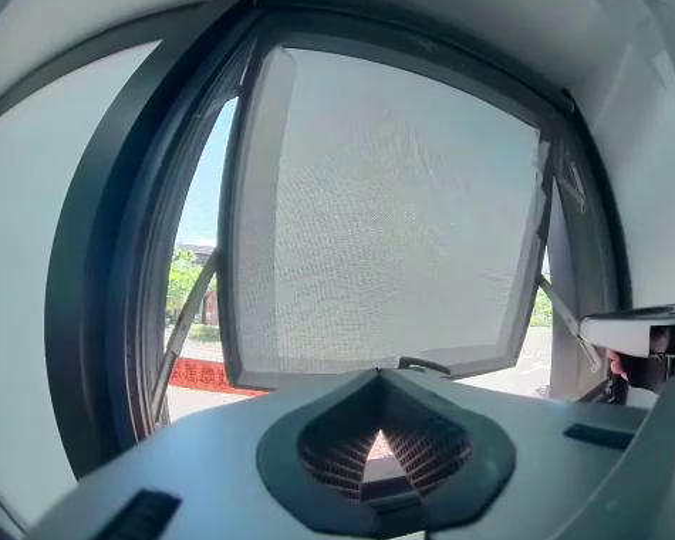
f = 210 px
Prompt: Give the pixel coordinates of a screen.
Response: (382, 208)

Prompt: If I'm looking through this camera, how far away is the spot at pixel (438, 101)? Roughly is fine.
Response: 39 cm

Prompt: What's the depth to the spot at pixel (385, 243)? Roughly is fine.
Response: 45 cm

